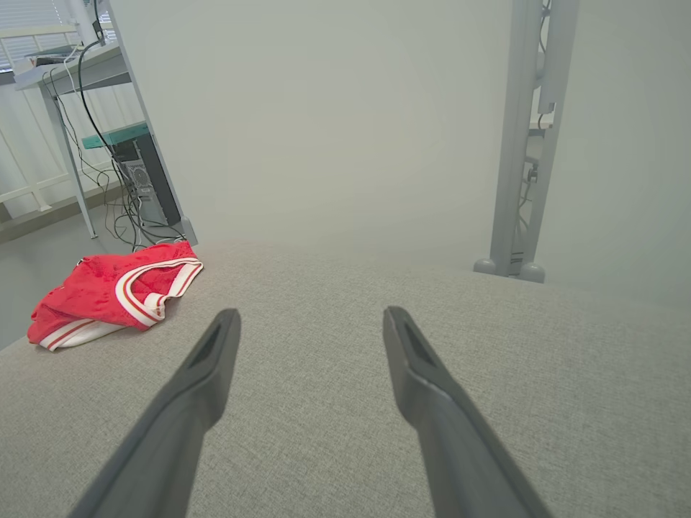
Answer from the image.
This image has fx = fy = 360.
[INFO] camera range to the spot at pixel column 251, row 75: 0.782 metres
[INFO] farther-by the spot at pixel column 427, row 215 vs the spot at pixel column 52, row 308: 0.361 metres
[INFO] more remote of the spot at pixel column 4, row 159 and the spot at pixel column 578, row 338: the spot at pixel column 4, row 159
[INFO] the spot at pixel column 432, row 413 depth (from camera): 0.073 metres
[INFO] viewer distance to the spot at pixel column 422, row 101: 0.630 metres
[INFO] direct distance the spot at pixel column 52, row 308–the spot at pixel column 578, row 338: 0.518 metres
